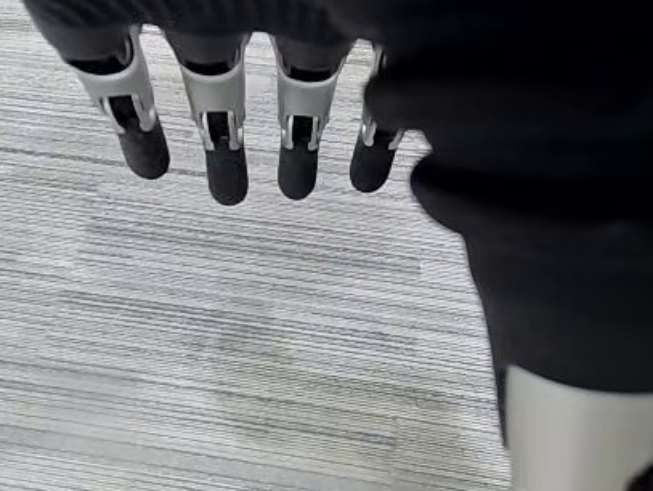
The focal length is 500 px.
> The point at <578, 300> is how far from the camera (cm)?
About 7.6 cm.
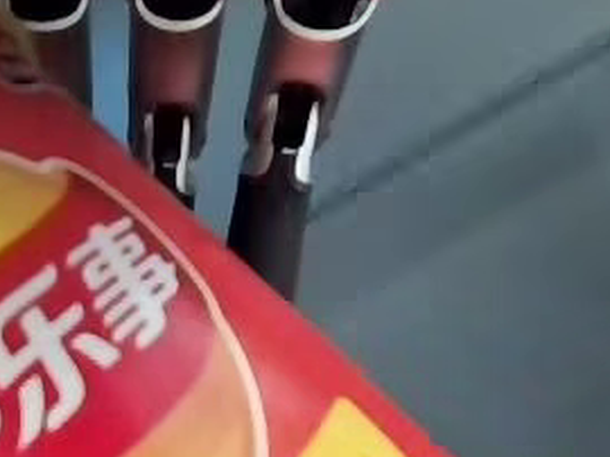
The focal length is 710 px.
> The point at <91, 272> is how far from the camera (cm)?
About 7.5 cm.
